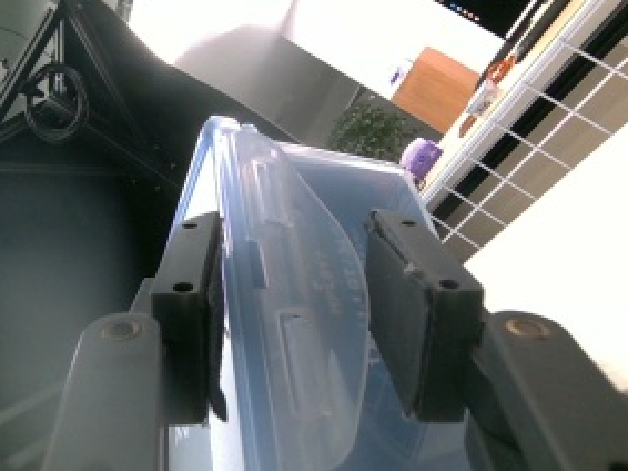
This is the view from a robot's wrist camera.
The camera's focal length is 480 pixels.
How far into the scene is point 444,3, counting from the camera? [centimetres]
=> Point 444,3 sits about 168.1 cm away.
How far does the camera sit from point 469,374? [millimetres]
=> 82 mm, roughly.
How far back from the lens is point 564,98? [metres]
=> Close to 1.011 m.
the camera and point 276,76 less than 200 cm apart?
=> No.
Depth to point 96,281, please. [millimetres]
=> About 1477 mm from the camera.
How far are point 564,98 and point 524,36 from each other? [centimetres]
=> 74.9 cm
